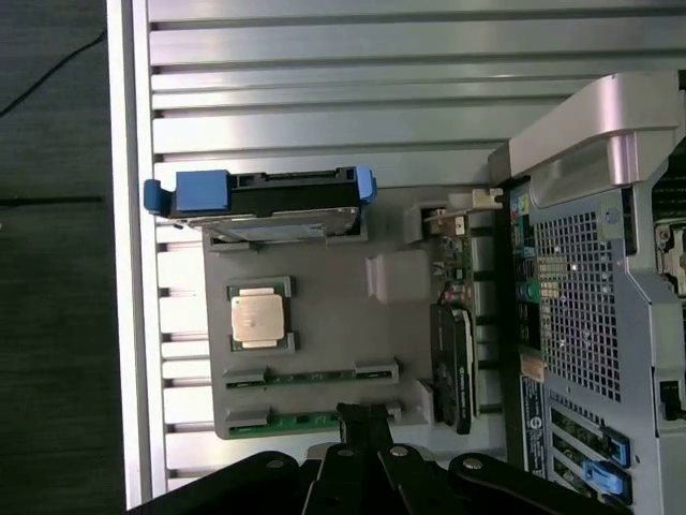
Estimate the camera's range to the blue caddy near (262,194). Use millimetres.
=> 221 mm.
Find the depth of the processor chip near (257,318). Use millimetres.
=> 352 mm.
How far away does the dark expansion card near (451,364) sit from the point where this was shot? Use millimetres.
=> 304 mm.
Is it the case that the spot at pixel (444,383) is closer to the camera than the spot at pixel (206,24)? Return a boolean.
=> True
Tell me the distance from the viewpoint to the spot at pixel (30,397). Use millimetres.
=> 1180 mm.
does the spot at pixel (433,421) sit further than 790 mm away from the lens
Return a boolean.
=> False
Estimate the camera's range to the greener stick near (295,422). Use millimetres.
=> 352 mm.
